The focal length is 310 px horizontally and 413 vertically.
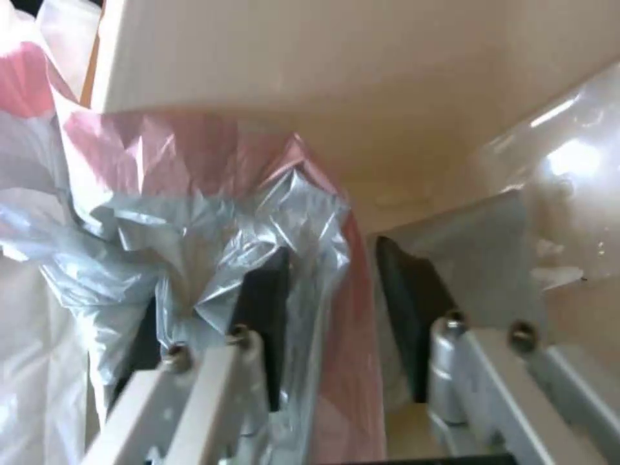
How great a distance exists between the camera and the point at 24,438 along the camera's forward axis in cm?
32.3

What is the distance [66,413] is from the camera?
348mm

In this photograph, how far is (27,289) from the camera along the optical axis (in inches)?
13.55

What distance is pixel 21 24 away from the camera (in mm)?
478

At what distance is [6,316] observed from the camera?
1.083 feet

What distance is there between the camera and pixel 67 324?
14.44 inches

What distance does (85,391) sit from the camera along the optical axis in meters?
0.363

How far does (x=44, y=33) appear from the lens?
1.646 ft

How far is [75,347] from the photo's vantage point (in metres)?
0.367

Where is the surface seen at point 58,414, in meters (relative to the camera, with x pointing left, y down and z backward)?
(0.281, 0.150, -0.345)

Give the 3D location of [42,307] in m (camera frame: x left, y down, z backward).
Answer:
(0.306, 0.062, -0.353)
